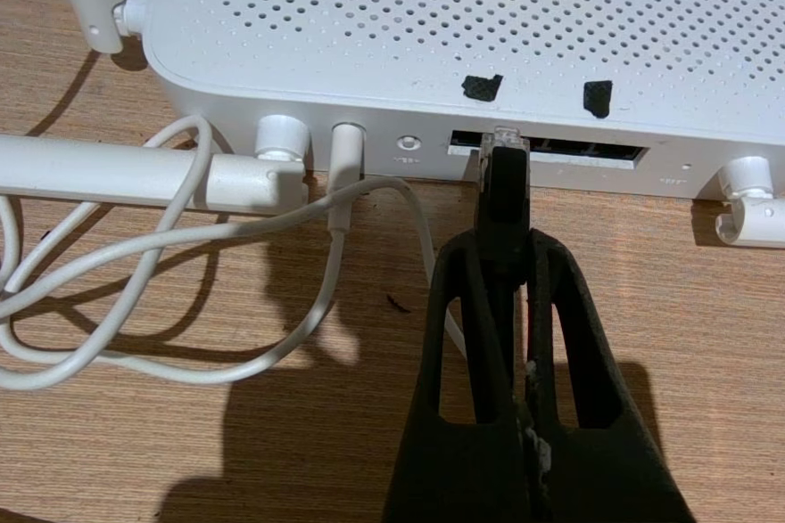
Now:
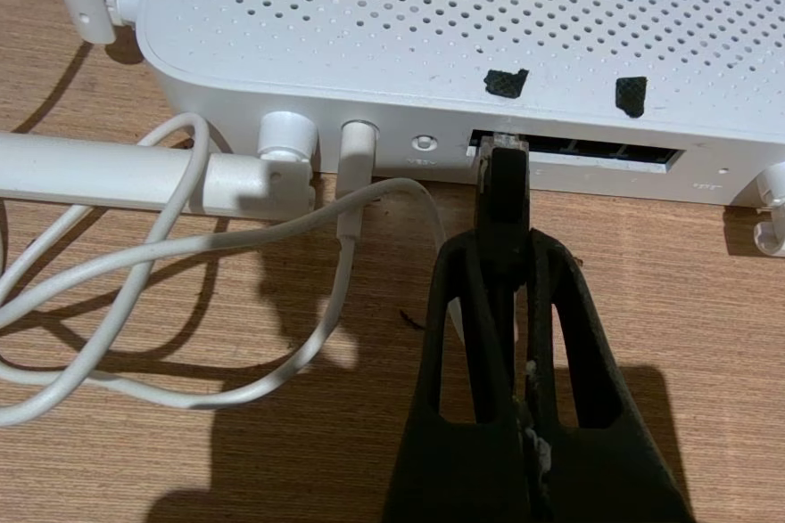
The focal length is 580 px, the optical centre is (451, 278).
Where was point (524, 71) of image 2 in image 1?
[499, 76]
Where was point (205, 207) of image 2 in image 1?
[208, 202]
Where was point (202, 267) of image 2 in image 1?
[204, 257]
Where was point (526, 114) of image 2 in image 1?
[501, 116]
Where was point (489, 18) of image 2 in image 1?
[467, 27]
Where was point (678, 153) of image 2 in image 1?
[643, 151]
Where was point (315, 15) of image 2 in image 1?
[306, 26]
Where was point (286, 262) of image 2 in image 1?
[281, 251]
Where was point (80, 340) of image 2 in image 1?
[92, 323]
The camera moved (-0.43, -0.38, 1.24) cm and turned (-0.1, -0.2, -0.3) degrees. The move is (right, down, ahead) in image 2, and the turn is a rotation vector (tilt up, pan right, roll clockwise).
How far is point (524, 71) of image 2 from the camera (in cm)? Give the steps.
Same point in image 1: (499, 76)
Lens distortion: small
Without the rotation = (499, 76) rotated by (0.1, 0.2, 0.3) degrees = (502, 75)
Disparity in x = 502 - 524 = -22 px
Pixels from centre = 502 - 451 = 51 px
Depth = (focal length * move right - pixels from centre * move ahead) / disparity = (580 * (-0.43) - 51 * 1.24) / (-22) = (-249.4 - 63.24) / (-22) = -312.64 / (-22) = 14.2 cm
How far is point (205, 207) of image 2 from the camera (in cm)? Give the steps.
Same point in image 1: (208, 202)
Lens distortion: small
Without the rotation = (208, 202) rotated by (0.1, 0.2, 0.3) degrees = (211, 200)
Disparity in y = 200 - 207 = -7 px, too small to triangulate
Depth by eye ≈ 13.2 cm
